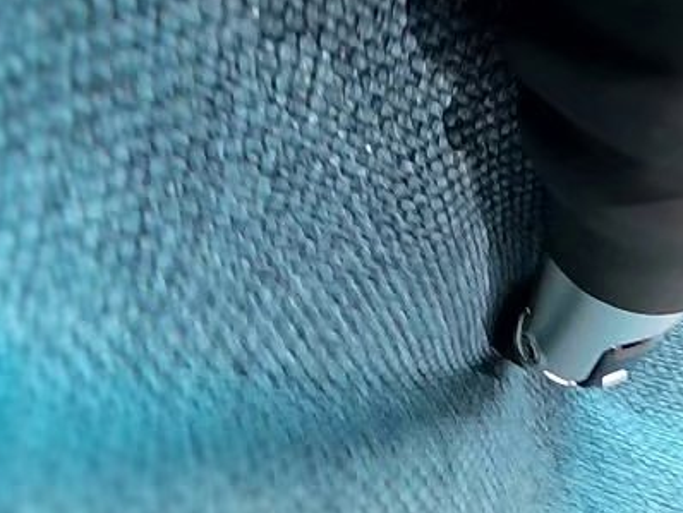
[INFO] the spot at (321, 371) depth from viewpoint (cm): 7
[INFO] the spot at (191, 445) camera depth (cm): 6
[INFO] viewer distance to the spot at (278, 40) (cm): 6
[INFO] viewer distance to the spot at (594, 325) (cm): 8
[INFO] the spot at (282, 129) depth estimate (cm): 7
